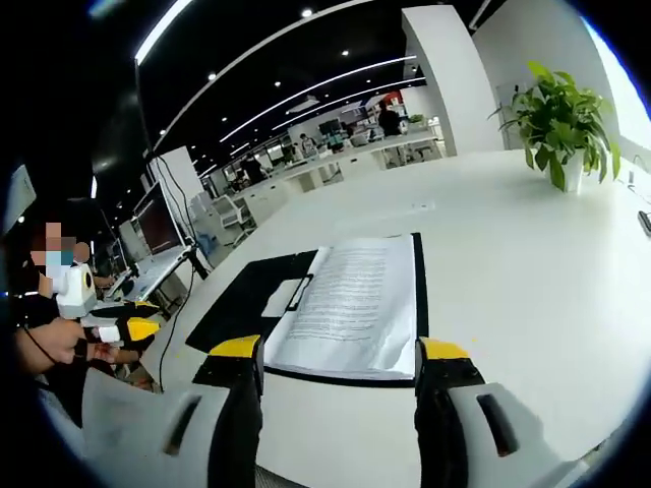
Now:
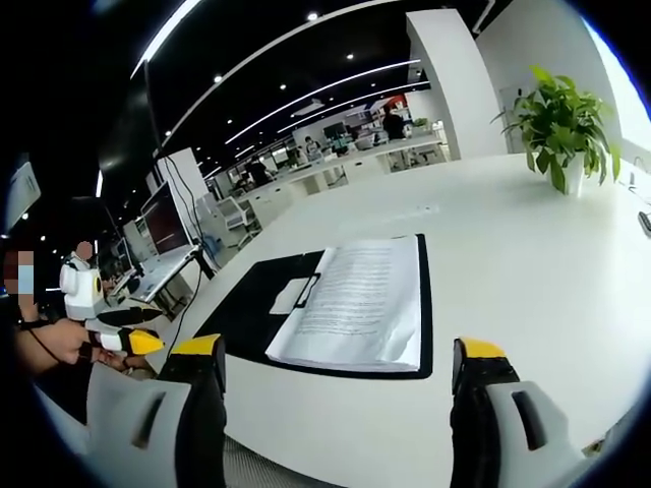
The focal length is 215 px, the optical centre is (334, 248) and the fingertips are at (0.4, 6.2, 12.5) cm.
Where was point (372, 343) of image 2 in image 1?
[366, 349]
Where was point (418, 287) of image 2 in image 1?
[413, 289]
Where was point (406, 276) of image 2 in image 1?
[401, 277]
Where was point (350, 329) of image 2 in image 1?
[342, 335]
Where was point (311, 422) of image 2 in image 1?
[302, 430]
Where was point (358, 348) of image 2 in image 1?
[351, 354]
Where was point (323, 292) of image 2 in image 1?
[316, 294]
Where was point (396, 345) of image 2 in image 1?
[390, 352]
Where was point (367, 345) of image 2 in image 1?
[361, 351]
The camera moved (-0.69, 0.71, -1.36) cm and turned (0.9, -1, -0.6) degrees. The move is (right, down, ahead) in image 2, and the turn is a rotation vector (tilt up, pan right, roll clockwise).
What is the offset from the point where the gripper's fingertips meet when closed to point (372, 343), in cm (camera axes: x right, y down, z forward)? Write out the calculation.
In image 1: (366, 349)
Lens distortion: too large to triangulate
Depth by eye ~ 23.9 cm
Right of the camera ~ 4.6 cm
Down from the camera ~ 11.4 cm
Offset = (right, down, depth) - fingertips = (4.6, 11.4, 23.9) - (0.4, 6.2, 12.5) = (4.2, 5.2, 11.4) cm
Between the fingers? no
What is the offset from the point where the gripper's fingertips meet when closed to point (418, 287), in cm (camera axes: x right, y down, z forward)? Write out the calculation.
In image 1: (413, 289)
Lens distortion: small
With the camera's turn undone = (413, 289) rotated by (-0.9, 1, 0.6) degrees = (417, 294)
Disparity in y = 294 - 287 = 7 px, too small to triangulate
Depth by eye ~ 29.9 cm
Right of the camera ~ 12.5 cm
Down from the camera ~ 5.7 cm
Offset = (right, down, depth) - fingertips = (12.5, 5.7, 29.9) - (0.4, 6.2, 12.5) = (12.1, -0.5, 17.4) cm
Between the fingers? no
